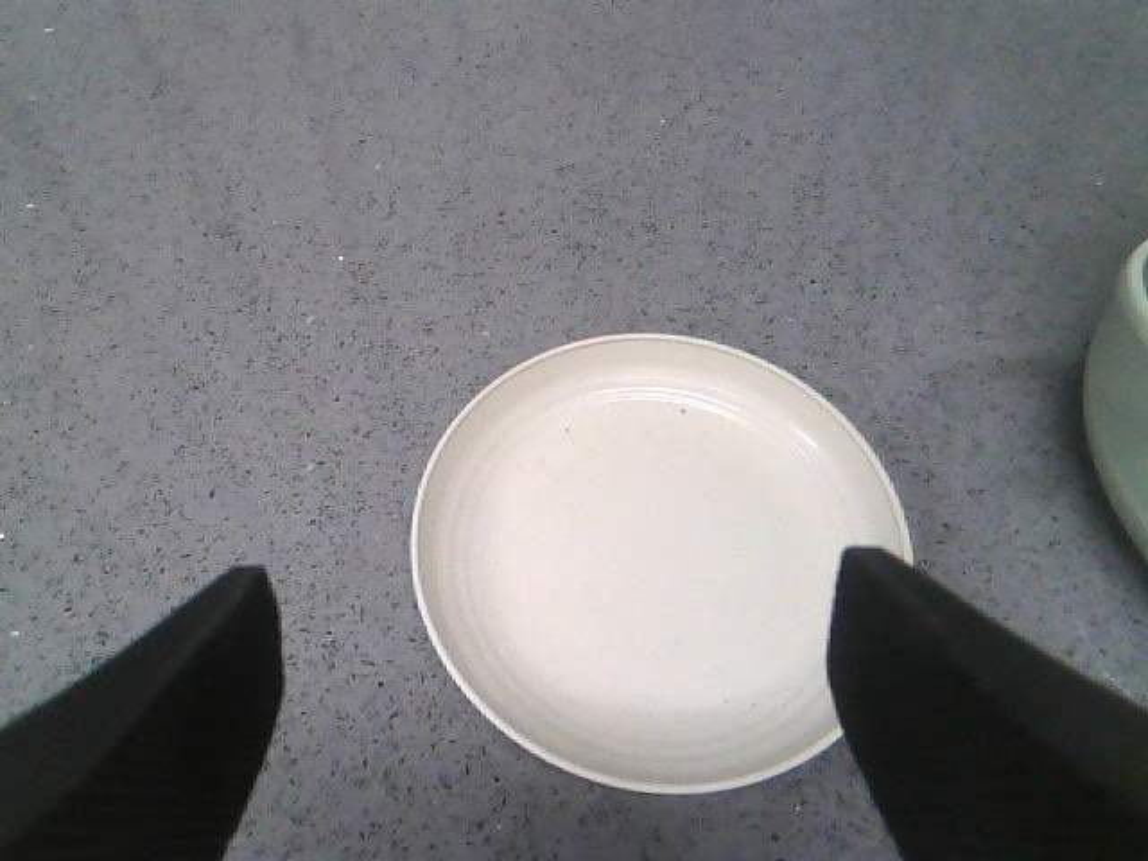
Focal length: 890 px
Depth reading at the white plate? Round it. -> 0.37 metres or so.
